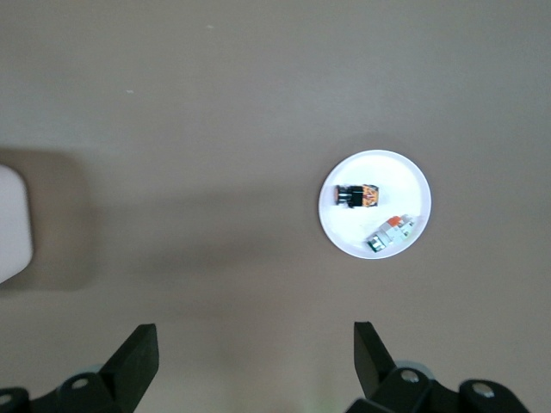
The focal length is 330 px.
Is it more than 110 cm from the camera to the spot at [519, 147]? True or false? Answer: false
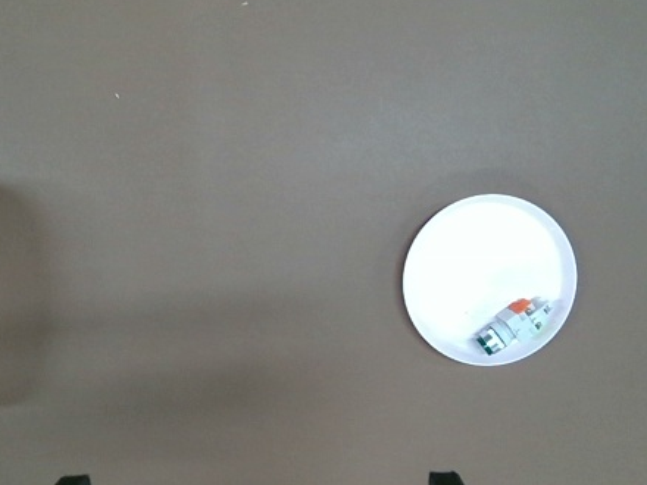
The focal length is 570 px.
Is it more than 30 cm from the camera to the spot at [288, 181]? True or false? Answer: true
